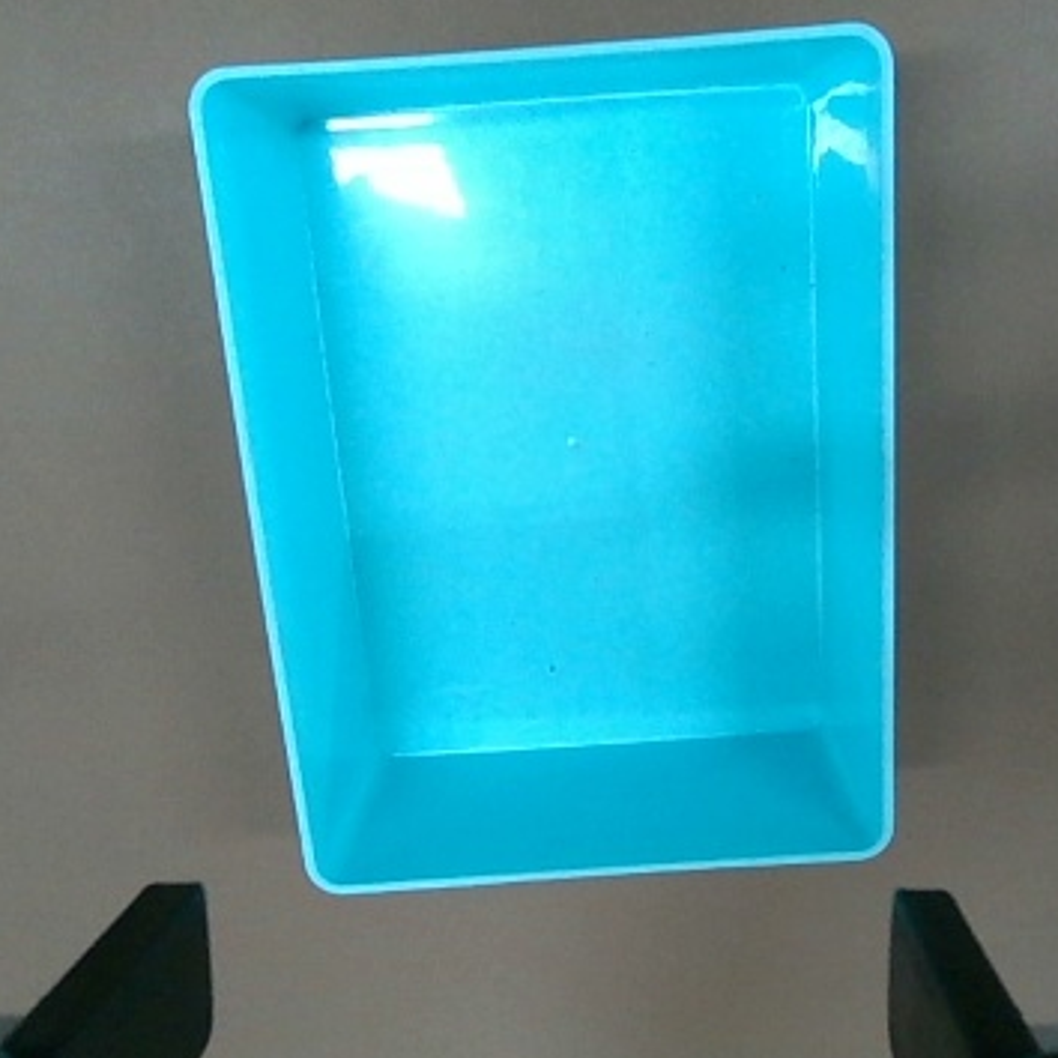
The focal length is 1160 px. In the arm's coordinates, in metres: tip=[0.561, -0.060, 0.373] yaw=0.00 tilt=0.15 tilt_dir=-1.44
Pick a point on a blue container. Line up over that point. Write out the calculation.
Blue container: at (587, 449)
Going straight down, the gripper lands at: (582, 462)
Error right in the image ≈ 0.003 m
Error up in the image ≈ 0.006 m
Image right, in the arm's axes = (cos(yaw), sin(yaw)) = (cos(0.00), sin(0.00)) = (1.000, 0.000)
Image up, in the arm's axes = (-sin(yaw), cos(yaw)) = (0.000, 1.000)
Move = error right × image right + error up × image up = 0.003 × (1.000, 0.000) + 0.006 × (0.000, 1.000) = (0.003, 0.006) m
New position = tip + move = (0.561, -0.060) + (0.003, 0.006) = (0.564, -0.054) m
Length of the move = √(0.003² + 0.006²) = 0.007 m
Lined up to begin with (within 0.02 m)? 0.007 < 0.02, so yes
